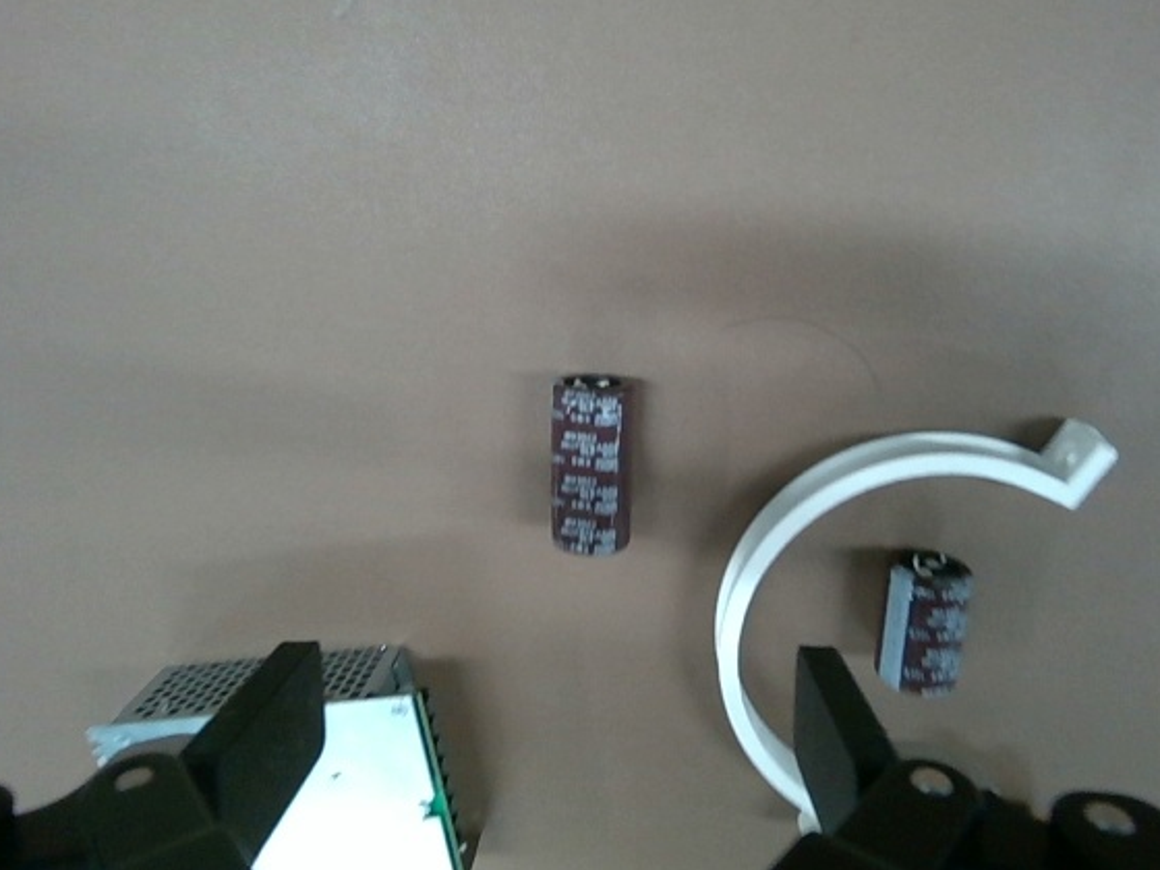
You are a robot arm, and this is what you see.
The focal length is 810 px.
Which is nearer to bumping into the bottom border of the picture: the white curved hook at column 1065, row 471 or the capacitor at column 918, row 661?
The capacitor.

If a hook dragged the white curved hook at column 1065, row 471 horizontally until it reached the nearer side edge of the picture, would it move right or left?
Right.

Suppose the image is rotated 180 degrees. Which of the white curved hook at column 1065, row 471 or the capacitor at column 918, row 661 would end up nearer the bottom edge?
The white curved hook.

